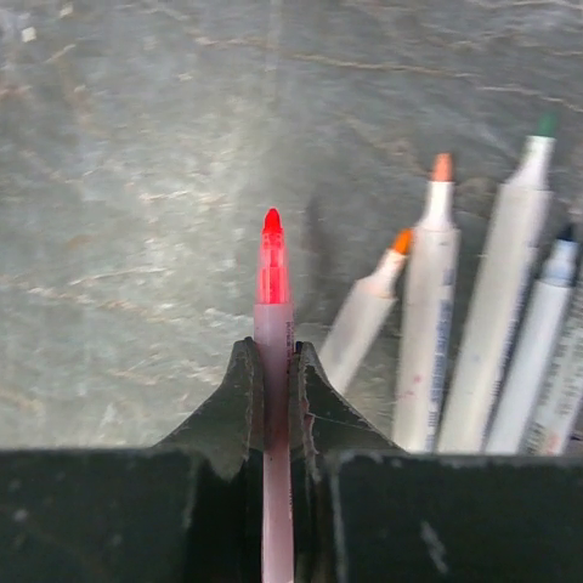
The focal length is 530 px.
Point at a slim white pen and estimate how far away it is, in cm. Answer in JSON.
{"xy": [522, 199], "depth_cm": 14.0}
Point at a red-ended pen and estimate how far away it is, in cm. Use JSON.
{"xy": [272, 310], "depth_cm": 13.4}
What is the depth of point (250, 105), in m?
0.156
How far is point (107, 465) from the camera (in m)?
0.034
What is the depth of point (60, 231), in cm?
18.2
